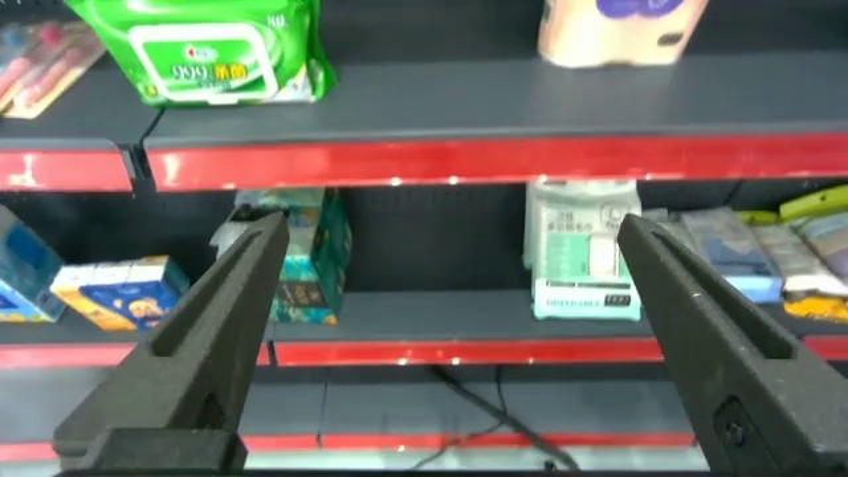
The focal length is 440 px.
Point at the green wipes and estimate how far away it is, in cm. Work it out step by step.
Location: (199, 53)
Edge pixels: (111, 53), (323, 53)
Span in the image = 323 − 111 = 212 px
Physical span ≈ 19.8 cm
Distance = focal length × physical span ÷ span in the image = 440 × 19.8 ÷ 212 = 41.1 cm
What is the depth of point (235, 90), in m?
0.434
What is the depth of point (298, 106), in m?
0.444
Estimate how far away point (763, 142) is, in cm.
39.4
